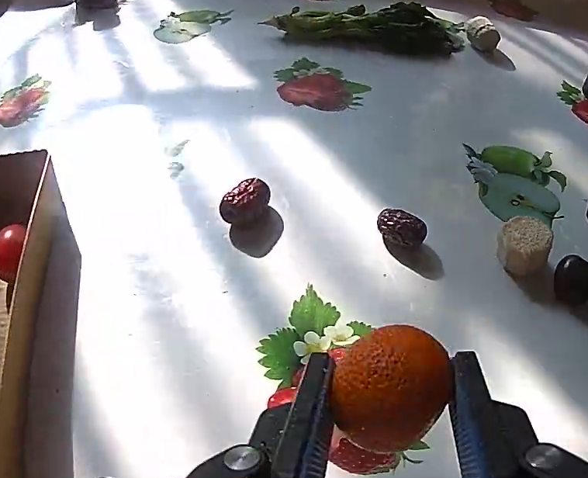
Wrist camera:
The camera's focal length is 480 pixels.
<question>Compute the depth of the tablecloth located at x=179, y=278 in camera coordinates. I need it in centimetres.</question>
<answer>24.1</answer>
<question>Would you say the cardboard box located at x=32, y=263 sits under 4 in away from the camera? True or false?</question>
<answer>False</answer>
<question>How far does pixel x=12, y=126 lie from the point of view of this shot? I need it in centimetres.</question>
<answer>34.2</answer>
